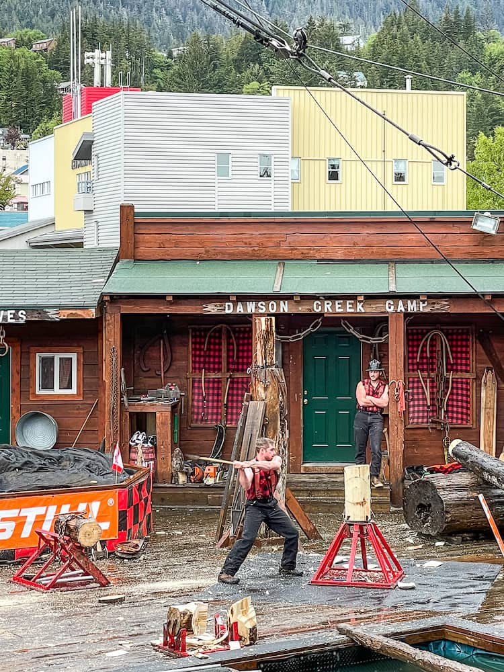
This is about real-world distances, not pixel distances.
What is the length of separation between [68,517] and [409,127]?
140ft

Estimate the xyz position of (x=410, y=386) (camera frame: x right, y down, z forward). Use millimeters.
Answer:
(2600, 823, 16984)

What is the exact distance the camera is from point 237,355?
17047 millimetres

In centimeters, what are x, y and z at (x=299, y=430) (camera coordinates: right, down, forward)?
(77, 153, 1678)

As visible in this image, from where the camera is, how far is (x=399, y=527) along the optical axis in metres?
14.0

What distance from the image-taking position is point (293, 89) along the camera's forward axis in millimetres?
46719

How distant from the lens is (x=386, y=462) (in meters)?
16.0

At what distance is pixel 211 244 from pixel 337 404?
3.33 metres

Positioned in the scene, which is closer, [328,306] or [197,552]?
[197,552]

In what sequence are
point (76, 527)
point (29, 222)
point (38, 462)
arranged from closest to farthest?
point (76, 527), point (38, 462), point (29, 222)

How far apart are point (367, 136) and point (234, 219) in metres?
33.7

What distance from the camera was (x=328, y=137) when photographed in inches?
1902

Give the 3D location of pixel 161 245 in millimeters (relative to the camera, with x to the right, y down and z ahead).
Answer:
(-1481, -1481, 16938)

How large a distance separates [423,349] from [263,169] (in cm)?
2593

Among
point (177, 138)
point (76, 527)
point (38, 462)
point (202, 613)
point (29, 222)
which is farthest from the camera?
point (29, 222)

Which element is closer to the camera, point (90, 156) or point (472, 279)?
point (472, 279)

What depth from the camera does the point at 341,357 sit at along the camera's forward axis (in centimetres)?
1694

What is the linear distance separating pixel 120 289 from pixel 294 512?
4.70 meters

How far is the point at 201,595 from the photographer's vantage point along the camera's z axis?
34.1ft

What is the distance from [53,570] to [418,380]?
7583 millimetres

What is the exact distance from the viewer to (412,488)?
13.5 meters

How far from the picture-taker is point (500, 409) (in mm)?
17109

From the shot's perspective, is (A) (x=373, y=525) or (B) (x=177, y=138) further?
(B) (x=177, y=138)
